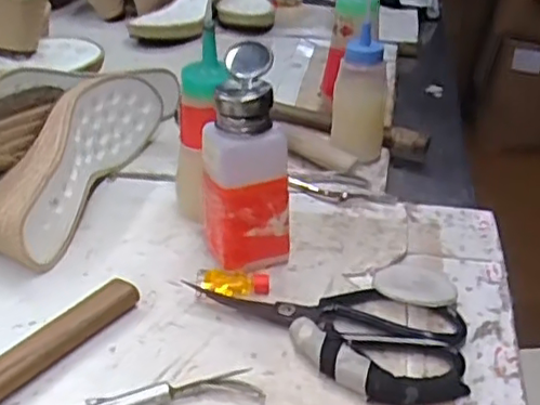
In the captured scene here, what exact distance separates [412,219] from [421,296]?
0.377 ft

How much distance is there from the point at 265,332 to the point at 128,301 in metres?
0.099

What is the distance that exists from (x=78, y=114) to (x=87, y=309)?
0.662 feet

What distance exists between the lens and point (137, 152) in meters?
0.674

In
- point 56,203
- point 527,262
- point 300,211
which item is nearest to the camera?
point 56,203

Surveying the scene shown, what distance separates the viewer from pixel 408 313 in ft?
1.556

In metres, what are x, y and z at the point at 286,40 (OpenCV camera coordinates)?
(0.023, -0.227, 0.962)

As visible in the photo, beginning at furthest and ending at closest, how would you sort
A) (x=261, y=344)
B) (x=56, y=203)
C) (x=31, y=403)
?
(x=56, y=203)
(x=261, y=344)
(x=31, y=403)

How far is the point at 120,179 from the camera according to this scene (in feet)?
2.084

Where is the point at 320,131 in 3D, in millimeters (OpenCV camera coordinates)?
(53, -74, 720)

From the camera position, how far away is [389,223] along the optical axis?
1.884 feet

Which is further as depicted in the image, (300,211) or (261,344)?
(300,211)

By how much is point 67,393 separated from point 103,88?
293mm

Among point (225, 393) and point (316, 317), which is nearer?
point (225, 393)

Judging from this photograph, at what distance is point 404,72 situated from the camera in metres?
0.934

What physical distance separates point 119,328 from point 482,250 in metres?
0.284

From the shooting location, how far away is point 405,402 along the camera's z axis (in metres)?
0.400

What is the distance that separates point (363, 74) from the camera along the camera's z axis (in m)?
0.625

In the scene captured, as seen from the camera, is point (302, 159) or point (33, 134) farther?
point (302, 159)

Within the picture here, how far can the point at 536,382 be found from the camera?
2.368 feet

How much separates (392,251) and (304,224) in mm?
80

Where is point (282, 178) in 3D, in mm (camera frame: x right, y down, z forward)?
(9, -17, 481)

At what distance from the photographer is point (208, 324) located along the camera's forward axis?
1.539 ft
